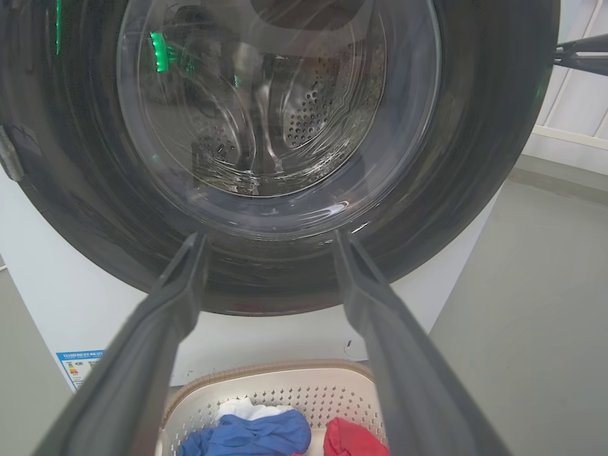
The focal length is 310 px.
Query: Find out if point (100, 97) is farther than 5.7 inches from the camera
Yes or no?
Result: yes
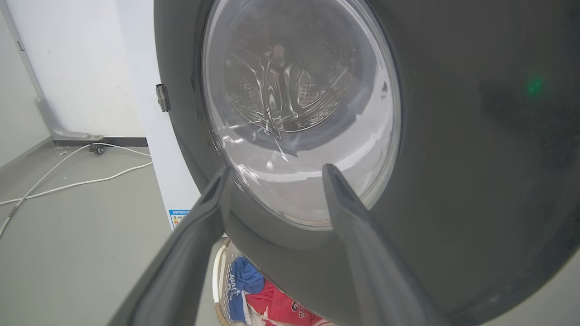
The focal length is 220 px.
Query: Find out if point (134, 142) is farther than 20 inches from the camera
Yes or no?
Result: yes
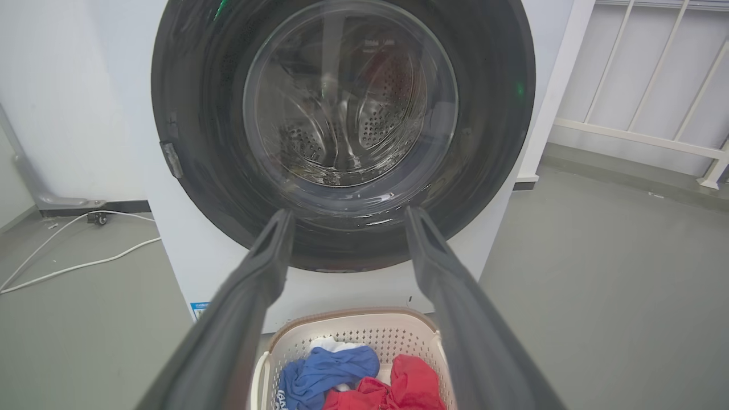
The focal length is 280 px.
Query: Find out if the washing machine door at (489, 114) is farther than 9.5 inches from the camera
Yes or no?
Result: yes
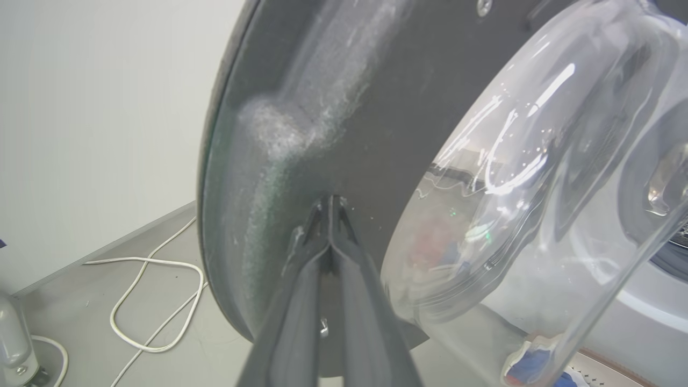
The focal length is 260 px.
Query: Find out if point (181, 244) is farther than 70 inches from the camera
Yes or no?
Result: no
